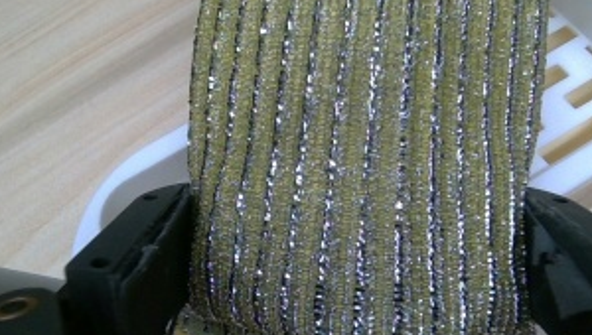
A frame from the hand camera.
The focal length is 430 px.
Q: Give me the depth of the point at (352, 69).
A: approximately 8.1 centimeters
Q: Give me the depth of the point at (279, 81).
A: approximately 8.3 centimeters
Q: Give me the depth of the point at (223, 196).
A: approximately 8.4 centimeters
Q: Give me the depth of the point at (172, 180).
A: approximately 12.0 centimeters
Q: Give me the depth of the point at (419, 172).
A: approximately 7.7 centimeters
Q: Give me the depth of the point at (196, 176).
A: approximately 8.8 centimeters
